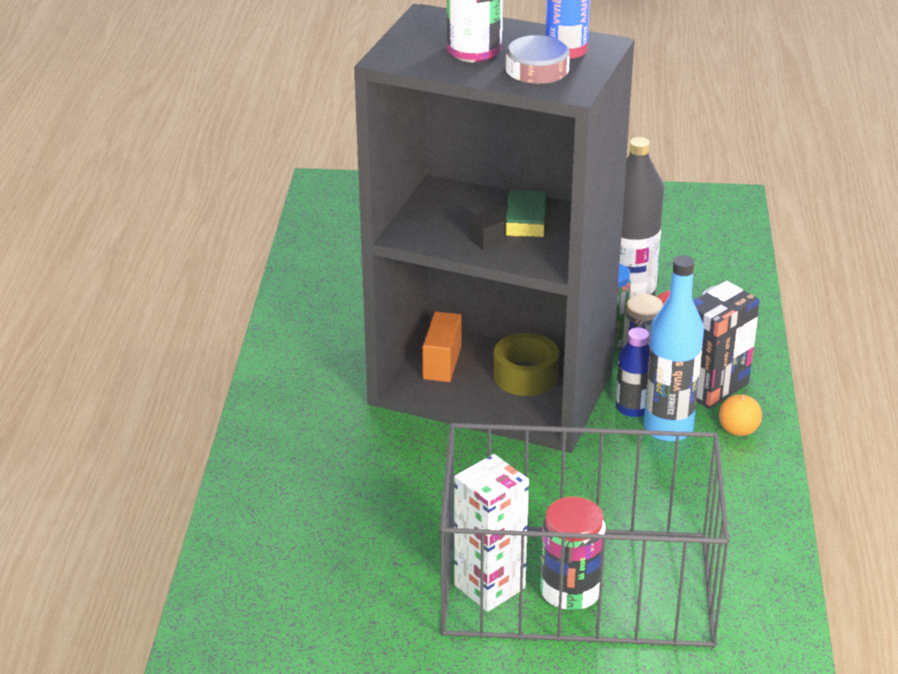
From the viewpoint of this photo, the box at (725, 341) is two hundred fifty-seven centimetres away.
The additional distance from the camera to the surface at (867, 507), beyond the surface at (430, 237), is eighty-nine centimetres.
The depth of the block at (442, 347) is two hundred sixty-two centimetres.
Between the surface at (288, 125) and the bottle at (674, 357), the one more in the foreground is the bottle at (674, 357).
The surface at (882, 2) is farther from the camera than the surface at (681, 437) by two hundred seventy-one centimetres.
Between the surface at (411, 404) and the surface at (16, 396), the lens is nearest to the surface at (411, 404).
